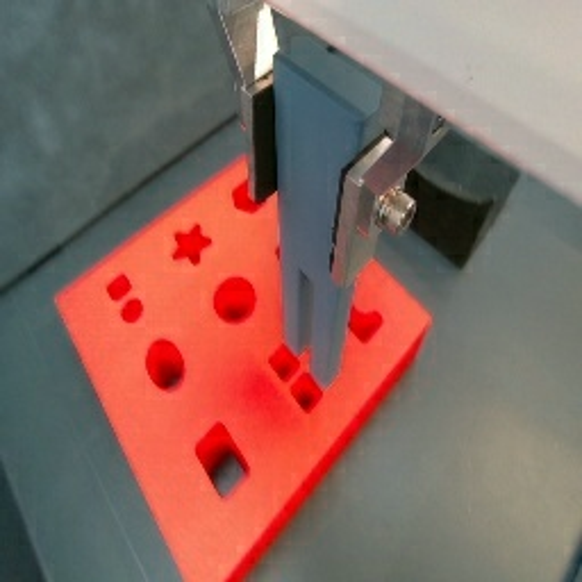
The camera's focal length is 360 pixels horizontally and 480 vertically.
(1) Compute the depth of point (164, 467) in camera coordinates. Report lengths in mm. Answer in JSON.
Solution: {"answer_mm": 243}
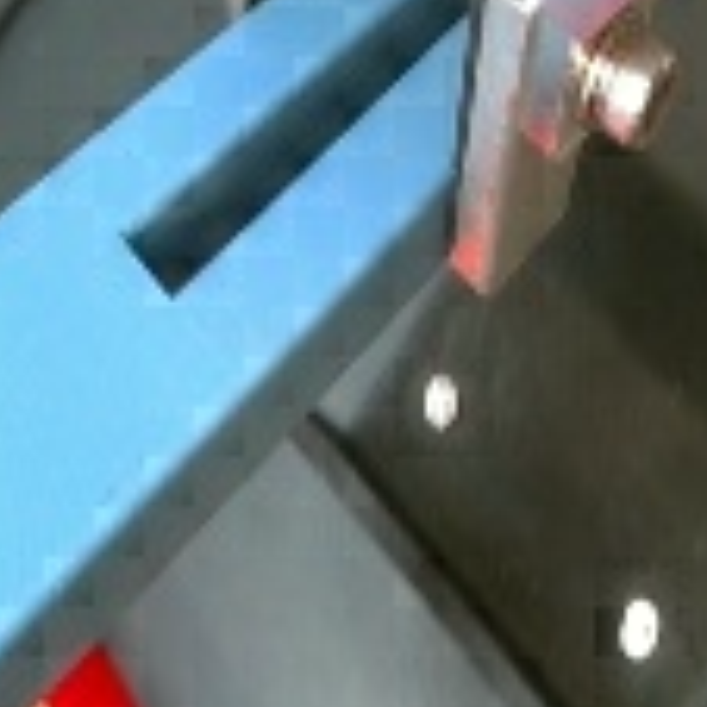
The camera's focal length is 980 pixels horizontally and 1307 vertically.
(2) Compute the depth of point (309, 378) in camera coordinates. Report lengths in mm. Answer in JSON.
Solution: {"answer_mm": 138}
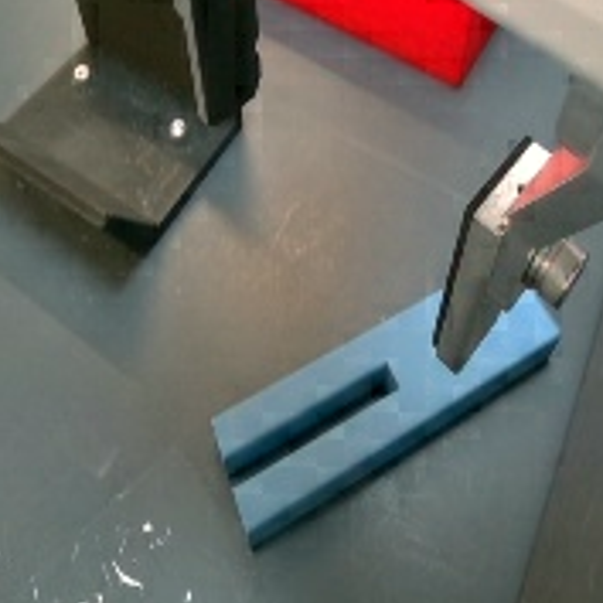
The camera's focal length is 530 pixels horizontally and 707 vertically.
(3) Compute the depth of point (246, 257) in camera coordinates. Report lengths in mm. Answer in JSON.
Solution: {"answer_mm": 272}
